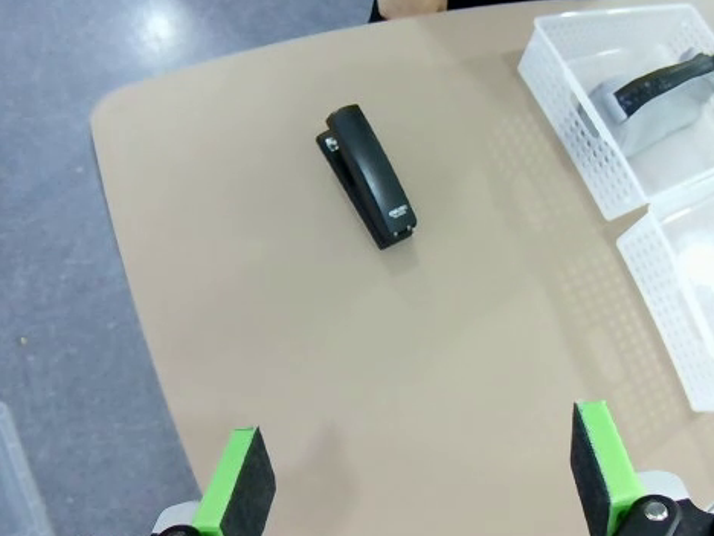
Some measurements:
By my estimate, the spot at pixel column 441, row 289 is 46.8 centimetres from the camera.
In this image, the depth of the black stapler at column 368, row 177 is roughly 43.5 centimetres.
The depth of the spot at pixel column 398, row 237 is 45.0 centimetres.
For the spot at pixel column 119, row 461 versus the spot at pixel column 258, row 98, closer to the camera is the spot at pixel column 258, row 98.
The distance from the camera to the spot at pixel column 482, row 506 is 41.6 centimetres.
distance from the spot at pixel column 119, row 461 to the black stapler at column 368, row 177 is roughly 109.7 centimetres
From the lens, the spot at pixel column 2, row 335 is about 123.4 centimetres away.
The spot at pixel column 130, row 506 is at a depth of 116.5 centimetres.
